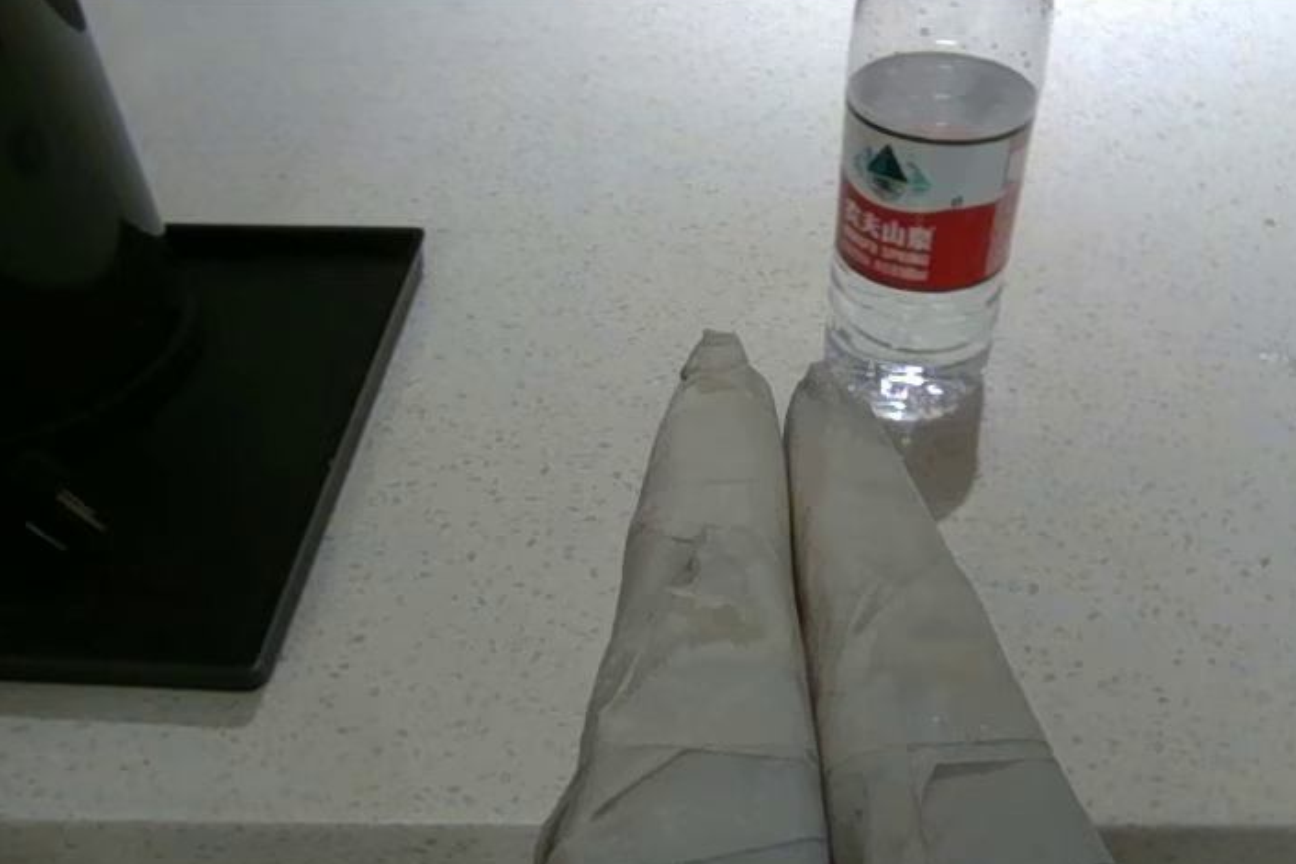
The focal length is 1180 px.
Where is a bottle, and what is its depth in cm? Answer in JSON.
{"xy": [953, 11], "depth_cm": 34.6}
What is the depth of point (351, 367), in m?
0.462
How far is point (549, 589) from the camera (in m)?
0.391
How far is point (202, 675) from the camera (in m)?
0.361
